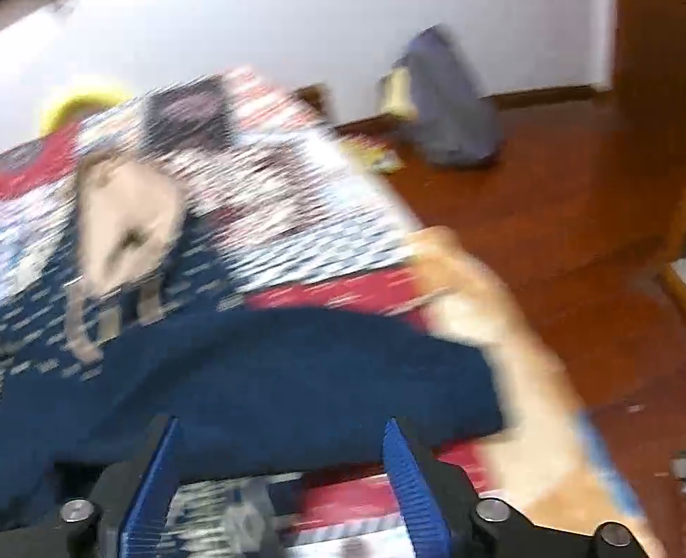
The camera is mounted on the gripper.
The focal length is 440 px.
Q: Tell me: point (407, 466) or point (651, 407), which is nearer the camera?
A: Point (407, 466).
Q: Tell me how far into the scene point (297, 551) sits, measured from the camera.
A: Around 0.7 ft.
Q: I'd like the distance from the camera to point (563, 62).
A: Around 5.2 ft.
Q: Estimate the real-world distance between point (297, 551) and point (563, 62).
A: Around 6.6 ft.
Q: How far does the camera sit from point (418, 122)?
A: Around 4.4 ft.
